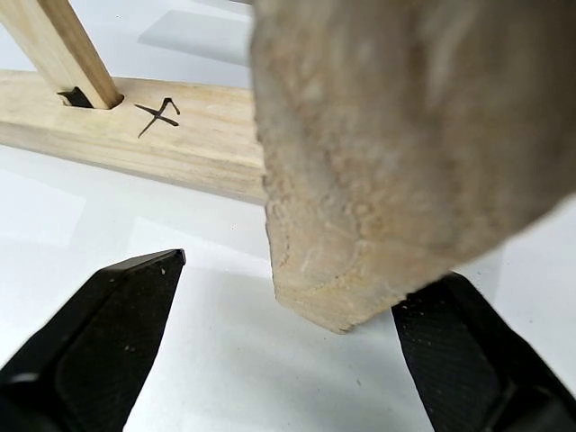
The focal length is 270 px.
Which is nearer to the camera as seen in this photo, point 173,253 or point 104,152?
point 173,253

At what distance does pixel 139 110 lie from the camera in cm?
11.5

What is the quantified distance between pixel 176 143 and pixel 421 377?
4.43 inches

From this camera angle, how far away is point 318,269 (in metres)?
0.069

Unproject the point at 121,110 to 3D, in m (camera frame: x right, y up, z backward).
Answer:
(-0.071, 0.053, -0.116)

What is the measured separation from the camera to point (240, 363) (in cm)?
10.3

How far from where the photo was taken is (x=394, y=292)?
7.0cm

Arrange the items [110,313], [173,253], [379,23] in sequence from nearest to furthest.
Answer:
1. [379,23]
2. [110,313]
3. [173,253]

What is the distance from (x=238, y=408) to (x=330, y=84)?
0.104 m

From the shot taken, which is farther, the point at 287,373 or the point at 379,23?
the point at 287,373

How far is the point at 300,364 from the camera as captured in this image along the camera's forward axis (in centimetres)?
10.1

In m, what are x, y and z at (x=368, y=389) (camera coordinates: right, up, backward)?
(0.028, -0.054, -0.096)

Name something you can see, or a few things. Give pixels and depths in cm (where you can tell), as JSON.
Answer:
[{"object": "crossbar", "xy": [58, 45]}, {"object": "pencilled cross", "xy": [156, 115], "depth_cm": 11.4}]

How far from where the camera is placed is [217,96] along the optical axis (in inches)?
4.50

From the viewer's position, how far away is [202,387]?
100 millimetres

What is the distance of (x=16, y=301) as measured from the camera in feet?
0.401

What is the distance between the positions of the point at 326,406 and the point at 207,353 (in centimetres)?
4.7

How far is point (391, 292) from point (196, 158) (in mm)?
84
